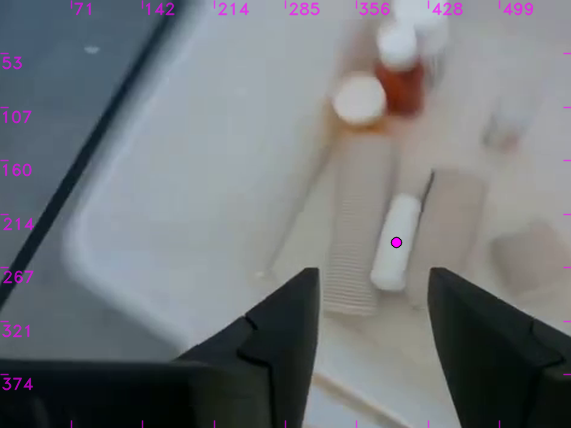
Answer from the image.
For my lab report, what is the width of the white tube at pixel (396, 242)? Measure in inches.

My estimate is 1.1 in.

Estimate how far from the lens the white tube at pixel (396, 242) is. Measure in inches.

The camera is 12.9 in from the white tube at pixel (396, 242).

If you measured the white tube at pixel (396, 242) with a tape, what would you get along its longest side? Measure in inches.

3.4 in.

